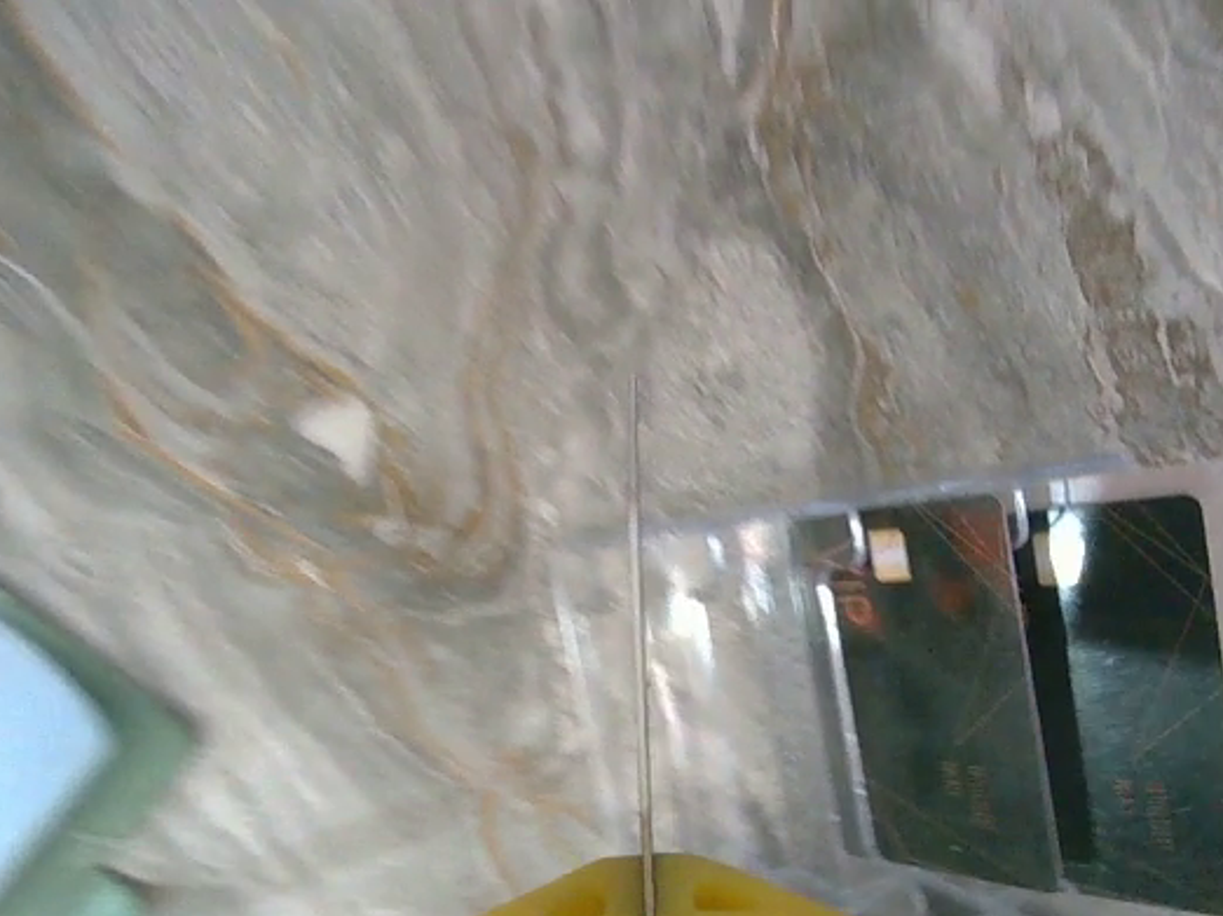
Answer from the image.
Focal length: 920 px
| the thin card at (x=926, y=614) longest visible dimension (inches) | 3 |
